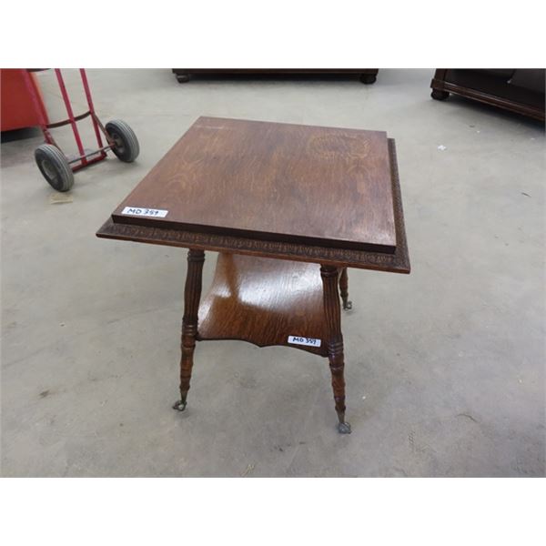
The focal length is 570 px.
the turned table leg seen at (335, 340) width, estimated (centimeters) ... 4.0
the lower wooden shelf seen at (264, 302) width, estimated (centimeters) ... 33.6
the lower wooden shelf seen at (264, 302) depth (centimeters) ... 160.8
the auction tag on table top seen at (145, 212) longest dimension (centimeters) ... 9.8
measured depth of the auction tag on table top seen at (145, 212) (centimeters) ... 123.9
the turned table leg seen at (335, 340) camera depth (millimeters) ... 1418
